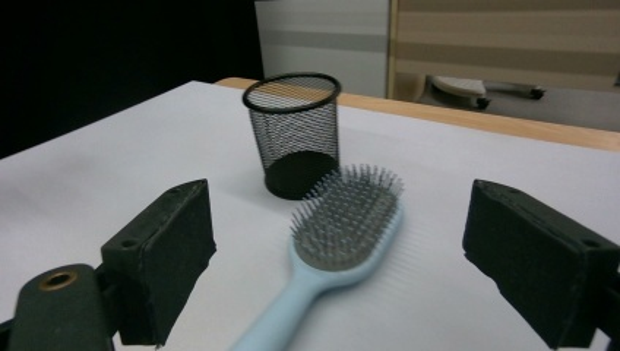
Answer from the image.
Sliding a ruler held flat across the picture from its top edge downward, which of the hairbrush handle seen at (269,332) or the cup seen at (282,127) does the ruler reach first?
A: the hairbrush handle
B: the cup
B
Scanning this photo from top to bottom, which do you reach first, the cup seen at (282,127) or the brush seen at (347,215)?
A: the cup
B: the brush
A
